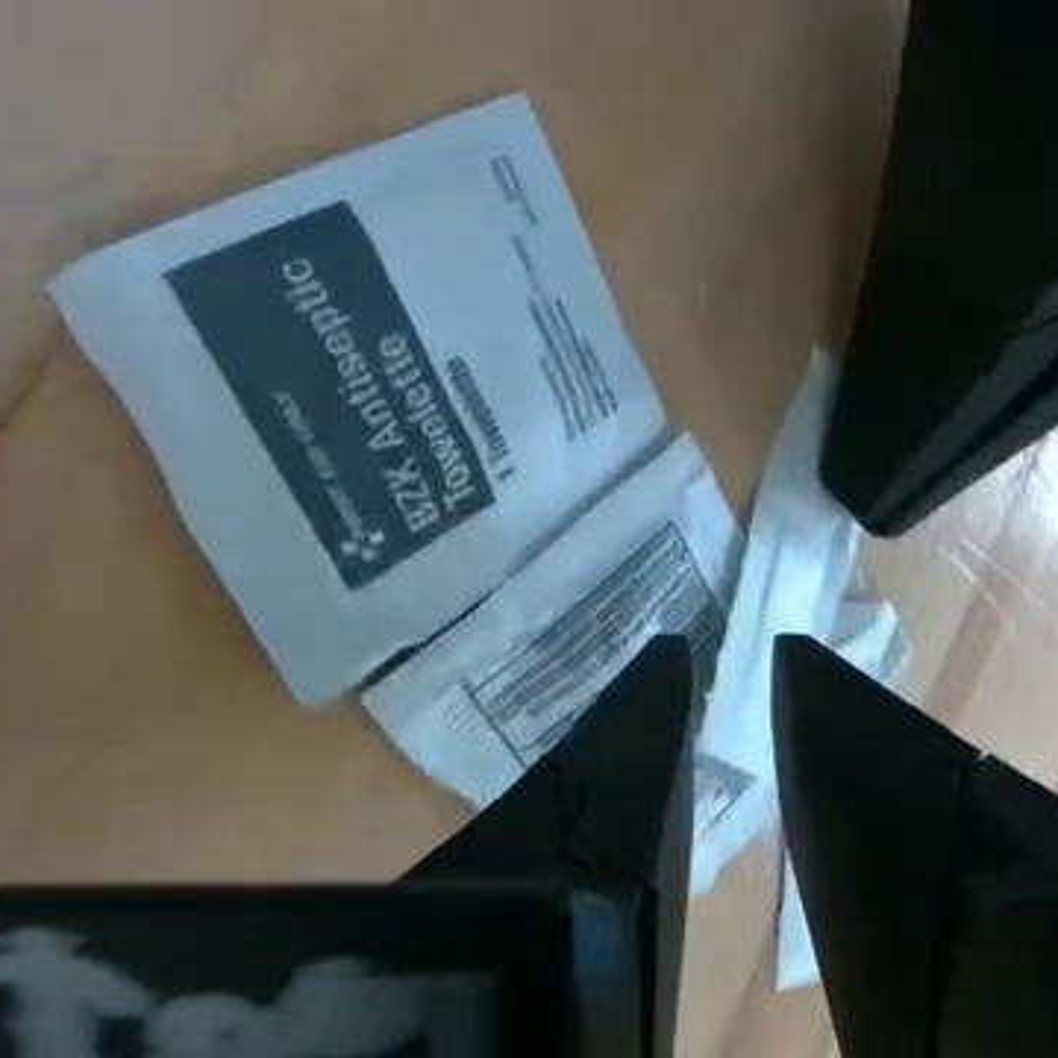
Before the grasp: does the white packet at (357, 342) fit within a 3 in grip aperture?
Yes

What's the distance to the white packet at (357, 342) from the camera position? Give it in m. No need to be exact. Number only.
0.10

